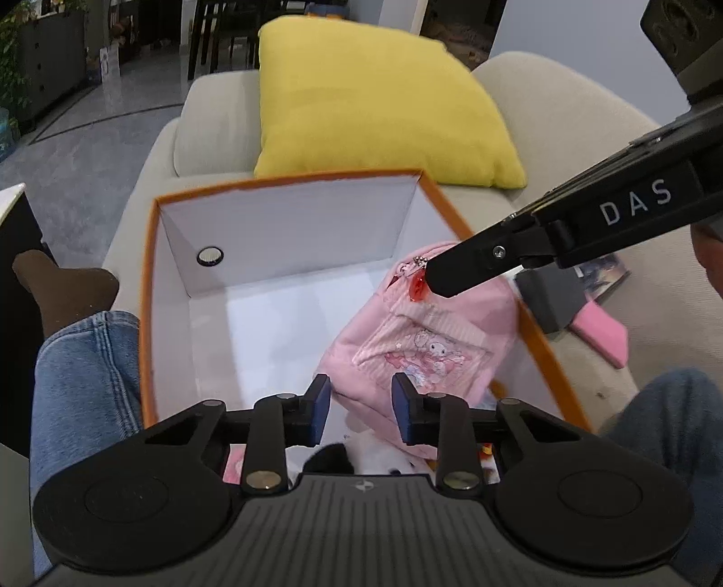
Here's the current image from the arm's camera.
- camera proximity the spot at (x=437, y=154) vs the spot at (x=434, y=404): spot at (x=434, y=404)
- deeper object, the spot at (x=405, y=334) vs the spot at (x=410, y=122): spot at (x=410, y=122)
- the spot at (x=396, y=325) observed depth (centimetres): 16.6
